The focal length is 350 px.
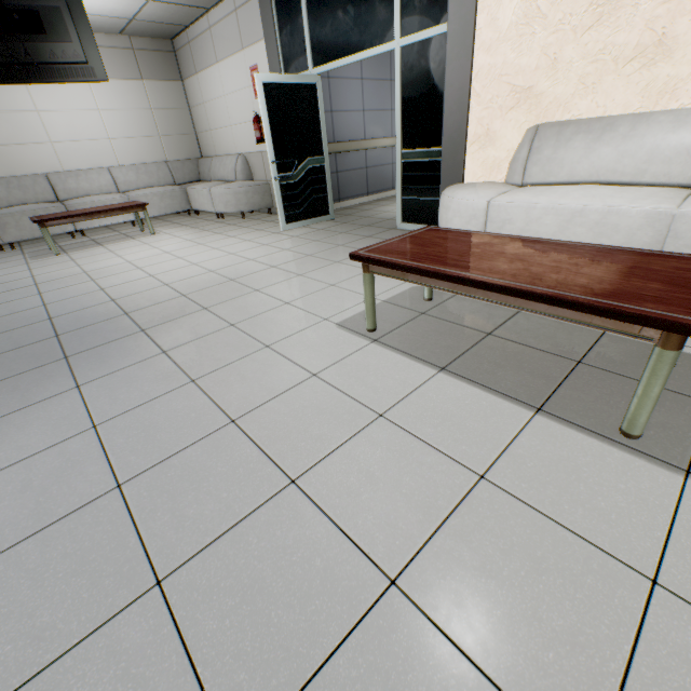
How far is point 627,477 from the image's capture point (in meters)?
1.22

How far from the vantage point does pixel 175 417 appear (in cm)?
172

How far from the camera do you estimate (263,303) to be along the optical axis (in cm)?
291

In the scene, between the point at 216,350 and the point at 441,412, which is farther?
the point at 216,350

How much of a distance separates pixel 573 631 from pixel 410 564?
417 mm

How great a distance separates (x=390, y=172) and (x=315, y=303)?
6051mm

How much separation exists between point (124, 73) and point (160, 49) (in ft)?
3.13

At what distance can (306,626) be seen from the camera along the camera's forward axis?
0.92m

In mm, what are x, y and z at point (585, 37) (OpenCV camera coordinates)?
(1907, -2447, 2742)

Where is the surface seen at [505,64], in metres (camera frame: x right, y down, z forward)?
(1.48, -2.60, 3.19)

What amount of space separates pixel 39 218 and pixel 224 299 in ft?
14.4

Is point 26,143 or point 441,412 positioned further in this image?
point 26,143

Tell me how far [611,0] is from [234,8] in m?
5.59

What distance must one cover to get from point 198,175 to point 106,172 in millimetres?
1848

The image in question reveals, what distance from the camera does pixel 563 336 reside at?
206 centimetres

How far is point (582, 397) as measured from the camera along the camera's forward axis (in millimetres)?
1591

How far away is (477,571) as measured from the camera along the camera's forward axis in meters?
1.00

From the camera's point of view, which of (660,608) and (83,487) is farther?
(83,487)

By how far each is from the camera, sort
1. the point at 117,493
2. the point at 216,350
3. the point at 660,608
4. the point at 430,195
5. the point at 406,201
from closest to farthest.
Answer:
the point at 660,608
the point at 117,493
the point at 216,350
the point at 430,195
the point at 406,201

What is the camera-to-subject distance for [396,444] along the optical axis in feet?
4.75

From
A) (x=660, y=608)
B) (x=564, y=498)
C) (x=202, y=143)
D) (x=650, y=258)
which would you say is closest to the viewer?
(x=660, y=608)

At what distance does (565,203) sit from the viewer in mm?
2527

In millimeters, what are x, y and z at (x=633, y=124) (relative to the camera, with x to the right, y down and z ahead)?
(2175, -1669, 2611)
